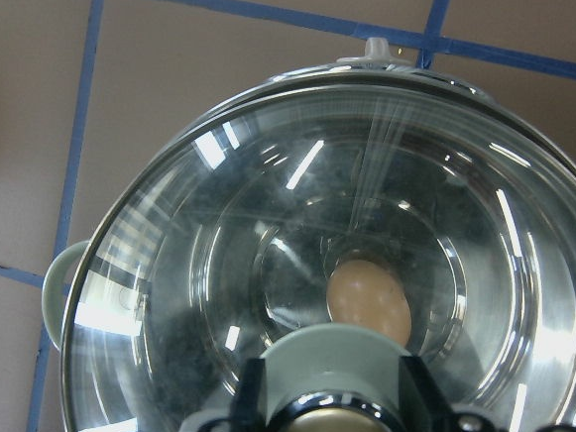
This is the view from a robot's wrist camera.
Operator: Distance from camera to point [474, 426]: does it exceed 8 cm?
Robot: Yes.
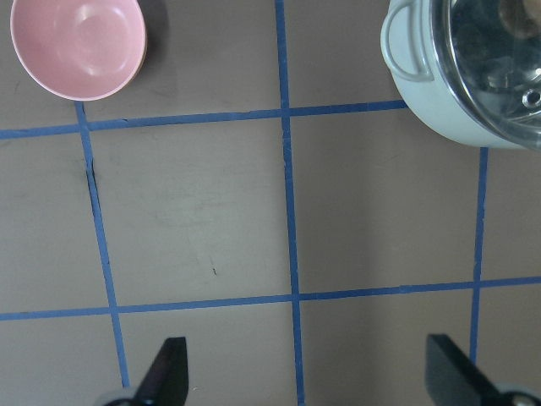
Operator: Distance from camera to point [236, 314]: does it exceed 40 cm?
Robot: Yes.
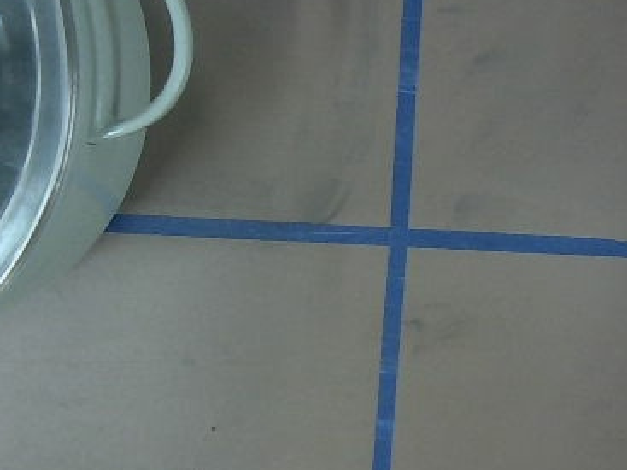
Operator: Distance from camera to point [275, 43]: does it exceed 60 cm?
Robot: No.
